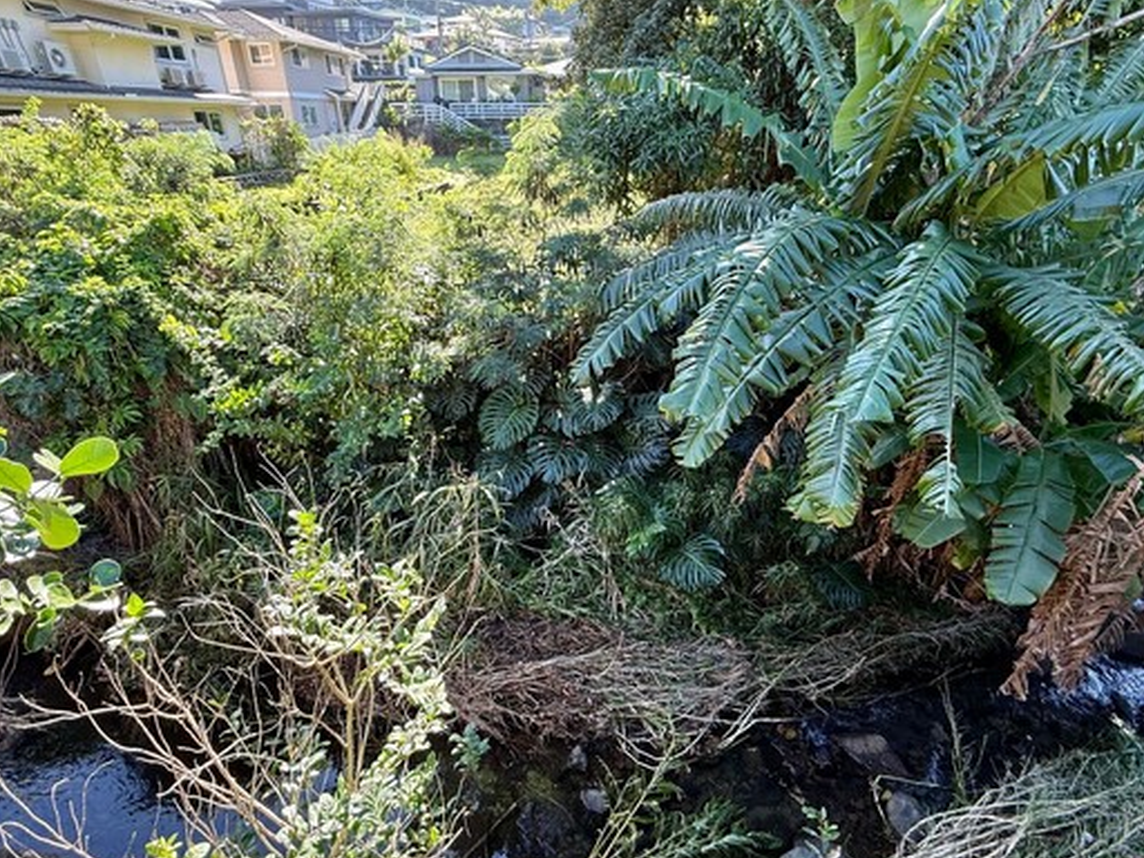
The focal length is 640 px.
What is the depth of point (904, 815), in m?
2.691
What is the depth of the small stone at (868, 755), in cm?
300.4
